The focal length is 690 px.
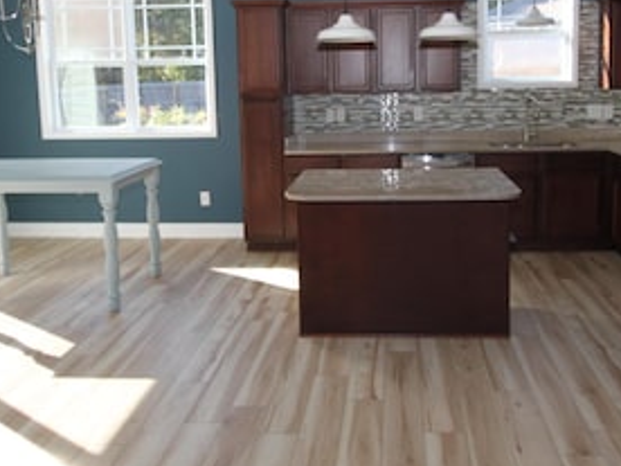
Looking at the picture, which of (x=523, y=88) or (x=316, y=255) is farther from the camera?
(x=523, y=88)

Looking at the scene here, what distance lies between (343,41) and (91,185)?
1.79 meters

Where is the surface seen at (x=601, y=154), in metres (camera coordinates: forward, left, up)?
(5.22, -2.26, 0.62)

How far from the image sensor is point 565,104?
5756 mm

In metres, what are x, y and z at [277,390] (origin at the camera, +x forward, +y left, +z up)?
(3.27, 0.14, -0.71)

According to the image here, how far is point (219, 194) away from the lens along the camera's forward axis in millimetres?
6274

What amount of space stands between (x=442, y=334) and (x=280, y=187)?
7.61ft

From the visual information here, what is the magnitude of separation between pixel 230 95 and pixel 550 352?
143 inches

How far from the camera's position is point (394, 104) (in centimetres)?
594

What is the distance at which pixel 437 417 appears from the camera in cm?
296

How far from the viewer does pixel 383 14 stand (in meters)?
5.52

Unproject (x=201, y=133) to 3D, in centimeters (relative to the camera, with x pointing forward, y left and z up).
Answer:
(616, 96, 90)

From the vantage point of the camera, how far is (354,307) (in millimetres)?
3832

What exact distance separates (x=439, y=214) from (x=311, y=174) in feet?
2.93

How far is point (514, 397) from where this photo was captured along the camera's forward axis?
3114 mm

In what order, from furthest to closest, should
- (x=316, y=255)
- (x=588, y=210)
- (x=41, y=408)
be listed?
(x=588, y=210)
(x=316, y=255)
(x=41, y=408)

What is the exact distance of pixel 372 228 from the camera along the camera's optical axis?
12.1 feet

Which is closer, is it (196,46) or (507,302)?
(507,302)

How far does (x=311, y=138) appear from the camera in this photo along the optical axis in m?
5.93

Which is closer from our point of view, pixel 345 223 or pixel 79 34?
pixel 345 223

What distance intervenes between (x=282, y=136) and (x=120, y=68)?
1723 mm

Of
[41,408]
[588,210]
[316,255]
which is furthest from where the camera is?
[588,210]

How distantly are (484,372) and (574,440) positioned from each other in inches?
25.9
